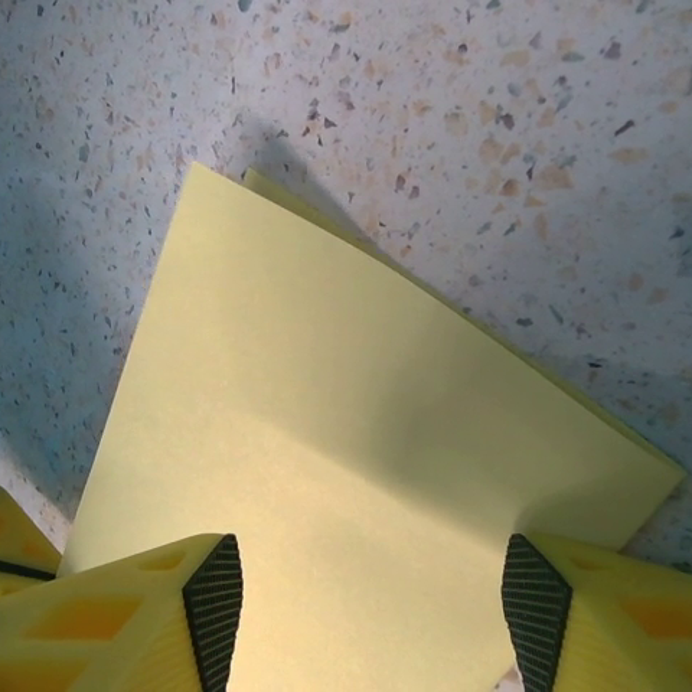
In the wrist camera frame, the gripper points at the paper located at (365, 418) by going up.
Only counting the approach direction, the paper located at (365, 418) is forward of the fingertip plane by 0.7 inches.
